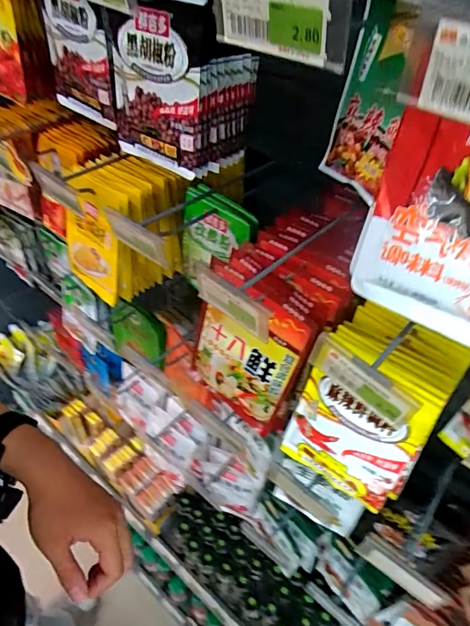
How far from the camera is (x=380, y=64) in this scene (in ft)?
1.504

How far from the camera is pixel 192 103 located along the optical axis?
425mm

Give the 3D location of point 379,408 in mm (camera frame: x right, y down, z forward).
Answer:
(128, 85, 376)

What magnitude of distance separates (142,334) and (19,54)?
474mm

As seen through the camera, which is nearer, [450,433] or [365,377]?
[365,377]

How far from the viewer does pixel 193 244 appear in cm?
67.3

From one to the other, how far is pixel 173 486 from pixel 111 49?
930mm

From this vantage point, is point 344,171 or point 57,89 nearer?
point 344,171

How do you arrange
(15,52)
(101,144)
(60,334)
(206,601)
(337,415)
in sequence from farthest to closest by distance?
(60,334), (206,601), (101,144), (15,52), (337,415)

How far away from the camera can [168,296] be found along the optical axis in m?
1.100

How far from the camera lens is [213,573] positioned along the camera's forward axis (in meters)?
0.968

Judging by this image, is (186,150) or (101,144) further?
(101,144)

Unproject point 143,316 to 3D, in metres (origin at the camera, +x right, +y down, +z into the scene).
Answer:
(-0.172, 0.008, 0.815)

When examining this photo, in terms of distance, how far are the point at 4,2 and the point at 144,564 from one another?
1.272 m

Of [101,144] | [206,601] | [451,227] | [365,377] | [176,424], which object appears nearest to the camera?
[451,227]

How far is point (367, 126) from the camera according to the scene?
482mm

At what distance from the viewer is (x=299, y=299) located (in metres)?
0.474

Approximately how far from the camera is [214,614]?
105.0cm

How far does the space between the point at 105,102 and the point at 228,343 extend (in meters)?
0.329

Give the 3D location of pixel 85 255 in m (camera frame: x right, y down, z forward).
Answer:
(-0.237, -0.091, 0.694)

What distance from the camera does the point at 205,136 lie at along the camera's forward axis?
452 millimetres

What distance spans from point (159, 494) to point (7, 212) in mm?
751

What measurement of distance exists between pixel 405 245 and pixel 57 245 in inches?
33.33
